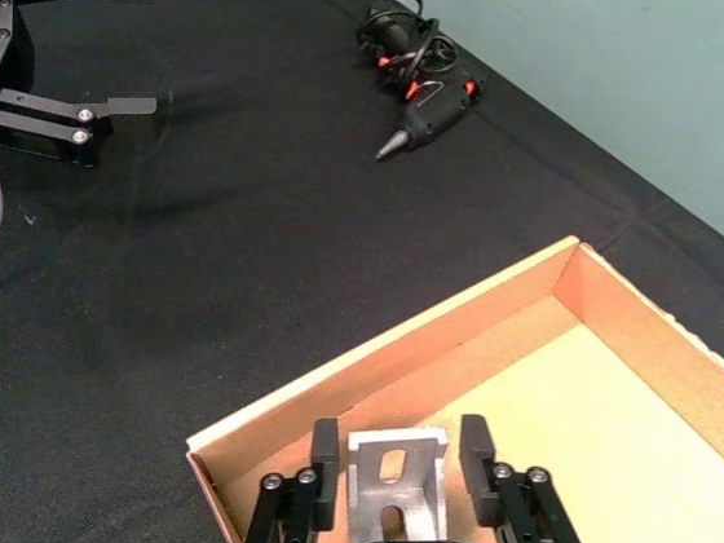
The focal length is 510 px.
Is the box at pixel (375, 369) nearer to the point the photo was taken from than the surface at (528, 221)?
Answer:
Yes.
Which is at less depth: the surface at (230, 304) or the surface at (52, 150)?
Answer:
Measured from the camera, the closer of the surface at (230, 304) and the surface at (52, 150) is the surface at (52, 150).
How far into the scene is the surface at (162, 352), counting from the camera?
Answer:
The camera sees the surface at (162, 352) at a depth of 23.8 centimeters.
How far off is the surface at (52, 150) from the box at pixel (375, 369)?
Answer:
The vector from the box at pixel (375, 369) to the surface at (52, 150) has a length of 15.7 centimeters.
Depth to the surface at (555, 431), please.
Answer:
The surface at (555, 431) is at a depth of 23.1 centimeters.
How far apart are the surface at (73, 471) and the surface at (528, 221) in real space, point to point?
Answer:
The segment joining the surface at (73, 471) and the surface at (528, 221) has a length of 27.0 centimeters.
